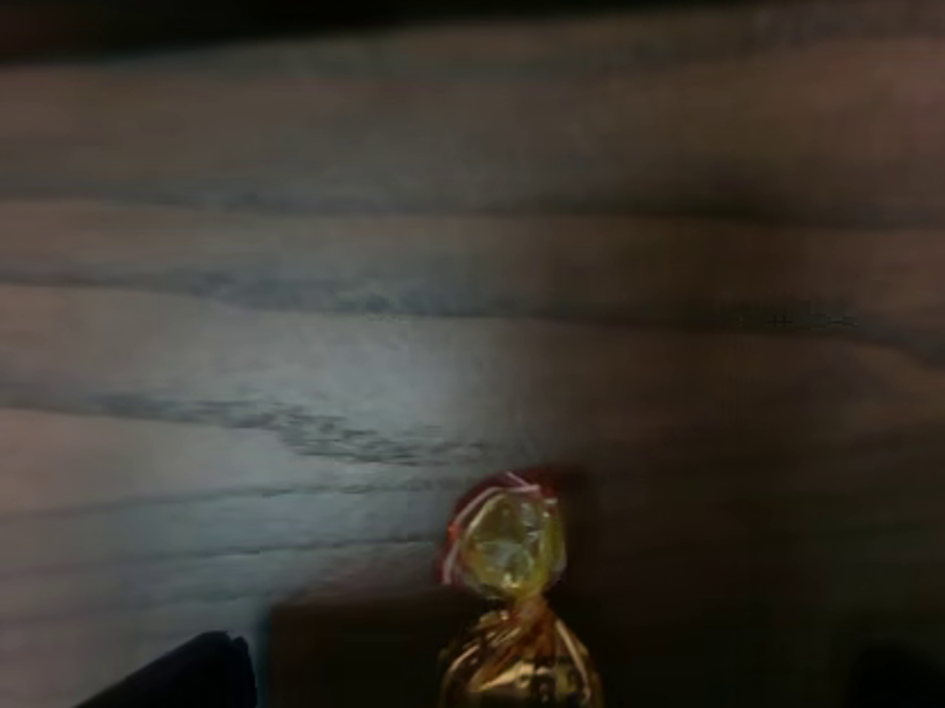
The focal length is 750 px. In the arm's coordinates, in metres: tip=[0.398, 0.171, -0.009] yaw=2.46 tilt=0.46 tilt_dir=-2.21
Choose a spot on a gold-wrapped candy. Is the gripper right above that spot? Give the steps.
Gold-wrapped candy: pixel (513, 656)
Going straight down, the gripper lands at: (560, 641)
Gap right in the picture ≈ -0.006 m
Gap up in the picture ≈ 0.000 m
Picture right, in the arm's axes = (cos(yaw), sin(yaw)) = (cos(2.46), sin(2.46)) = (-0.777, 0.630)
Picture up, in the arm's axes = (-sin(yaw), cos(yaw)) = (-0.630, -0.777)
Move = gap right × picture right + gap up × picture up = -0.006 × (-0.777, 0.630) + 0.000 × (-0.630, -0.777) = (0.005, -0.004) m
Target = tip + move = (0.398, 0.171) + (0.005, -0.004) = (0.403, 0.167) m
Length of the move = √(0.005² + (-0.004)²) = 0.006 m
Lined up (within 0.02 m)? 0.006 < 0.02, so yes
